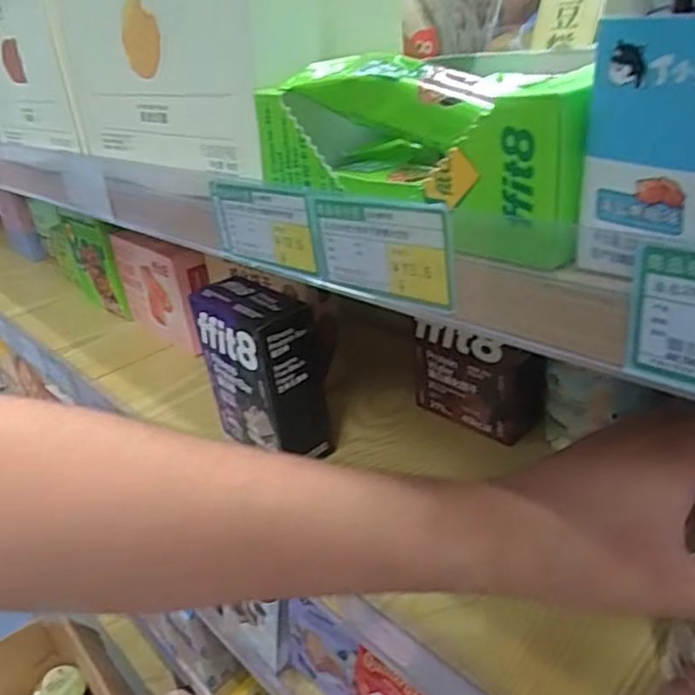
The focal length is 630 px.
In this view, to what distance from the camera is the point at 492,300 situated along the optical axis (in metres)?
0.221

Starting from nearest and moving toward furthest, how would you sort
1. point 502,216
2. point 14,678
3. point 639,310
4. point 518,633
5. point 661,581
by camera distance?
point 639,310 → point 502,216 → point 661,581 → point 518,633 → point 14,678

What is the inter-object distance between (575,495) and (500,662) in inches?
6.04

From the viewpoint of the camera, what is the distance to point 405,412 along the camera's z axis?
0.595m

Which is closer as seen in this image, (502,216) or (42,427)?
(502,216)

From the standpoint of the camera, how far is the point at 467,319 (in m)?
0.231

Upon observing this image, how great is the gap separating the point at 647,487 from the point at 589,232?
0.392 feet

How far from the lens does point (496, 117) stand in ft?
0.637

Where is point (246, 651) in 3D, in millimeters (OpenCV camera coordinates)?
(-103, 309, 646)

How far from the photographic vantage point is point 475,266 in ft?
0.723

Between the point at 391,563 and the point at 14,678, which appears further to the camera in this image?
the point at 14,678

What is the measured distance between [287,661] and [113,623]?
1.028 metres

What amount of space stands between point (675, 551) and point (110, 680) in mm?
1216

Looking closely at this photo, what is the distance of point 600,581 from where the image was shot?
0.252 m

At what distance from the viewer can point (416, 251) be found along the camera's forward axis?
235 millimetres

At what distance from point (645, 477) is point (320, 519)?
0.435ft

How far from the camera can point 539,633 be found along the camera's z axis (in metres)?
0.371

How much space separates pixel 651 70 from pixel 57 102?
39.8 centimetres

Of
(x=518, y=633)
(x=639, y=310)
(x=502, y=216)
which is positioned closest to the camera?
(x=639, y=310)

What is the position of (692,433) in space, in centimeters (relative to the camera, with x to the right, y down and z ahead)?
(14.5, 3.6, 26.7)

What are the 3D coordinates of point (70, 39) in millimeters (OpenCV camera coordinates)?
(-182, -202, 416)

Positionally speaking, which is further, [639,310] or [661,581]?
[661,581]

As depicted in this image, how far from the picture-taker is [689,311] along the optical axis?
170 millimetres
